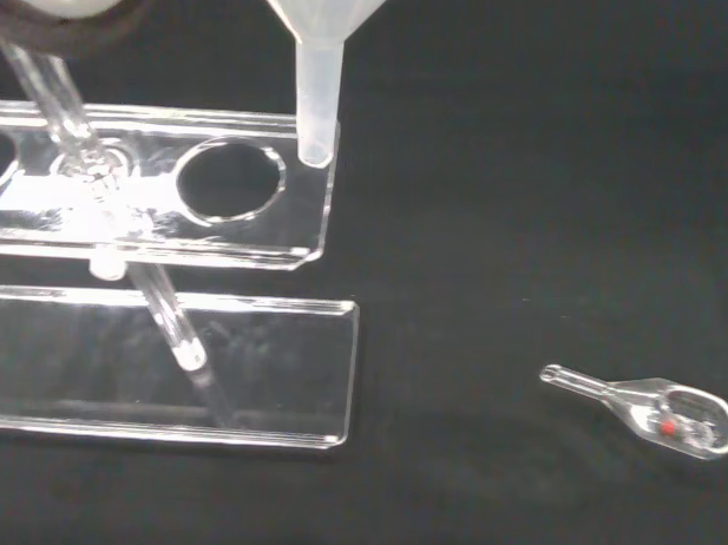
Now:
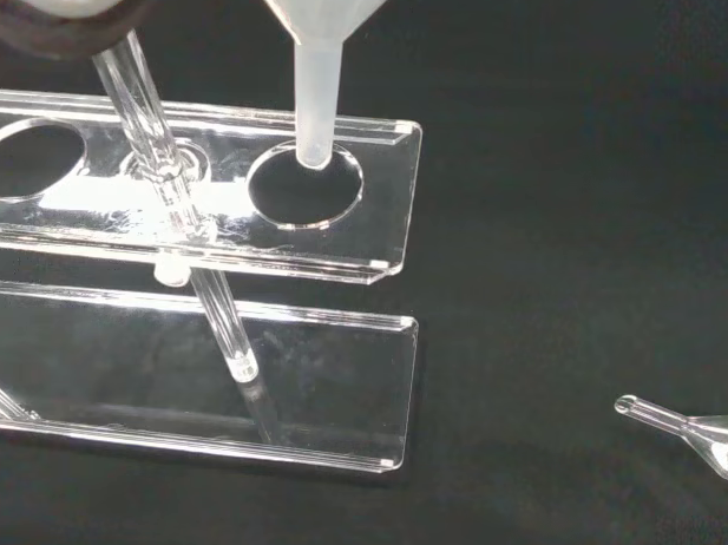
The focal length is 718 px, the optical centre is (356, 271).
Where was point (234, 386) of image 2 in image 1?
[182, 374]
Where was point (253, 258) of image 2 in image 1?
[181, 250]
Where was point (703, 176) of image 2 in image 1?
[624, 156]
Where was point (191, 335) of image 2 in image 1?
[139, 328]
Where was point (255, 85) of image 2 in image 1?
[197, 82]
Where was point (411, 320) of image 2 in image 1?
[351, 304]
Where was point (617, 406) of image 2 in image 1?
[543, 375]
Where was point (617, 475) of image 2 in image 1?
[545, 439]
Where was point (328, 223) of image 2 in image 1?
[252, 214]
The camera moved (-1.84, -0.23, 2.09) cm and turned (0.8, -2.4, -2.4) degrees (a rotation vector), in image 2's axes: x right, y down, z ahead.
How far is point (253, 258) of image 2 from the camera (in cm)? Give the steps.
In image 1: (181, 250)
Lens distortion: small
Without the rotation = (181, 250) rotated by (-0.8, 2.4, 2.4) degrees = (213, 254)
Shift in x = 213 - 253 = -40 px
Pixels from centre = 213 - 356 = -143 px
Depth = (focal length × move right - pixels from centre × move ahead) / shift = (718 × (-1.84) - (-143) × 2.09) / (-40) = (-1321.12 - (-298.87)) / (-40) = -1022.25 / (-40) = 25.6 cm
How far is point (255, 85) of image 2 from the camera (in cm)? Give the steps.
In image 1: (197, 82)
Lens distortion: small
Without the rotation = (197, 82) rotated by (-0.8, 2.4, 2.4) degrees = (237, 88)
Shift in x = 237 - 255 = -18 px
Pixels from centre = 237 - 356 = -119 px
Depth = (focal length × move right - pixels from centre × move ahead) / shift = (718 × (-1.84) - (-119) × 2.09) / (-18) = (-1321.12 - (-248.71)) / (-18) = -1072.41 / (-18) = 59.6 cm
